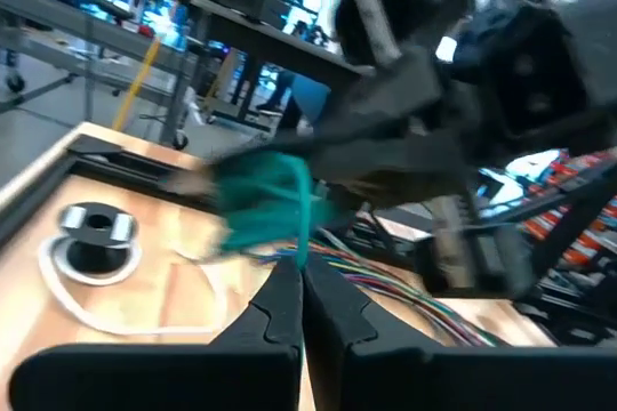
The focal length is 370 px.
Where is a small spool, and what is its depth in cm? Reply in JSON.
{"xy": [99, 227], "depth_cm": 34.5}
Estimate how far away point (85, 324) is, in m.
0.280
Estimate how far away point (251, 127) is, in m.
3.584
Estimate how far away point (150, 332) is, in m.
0.295
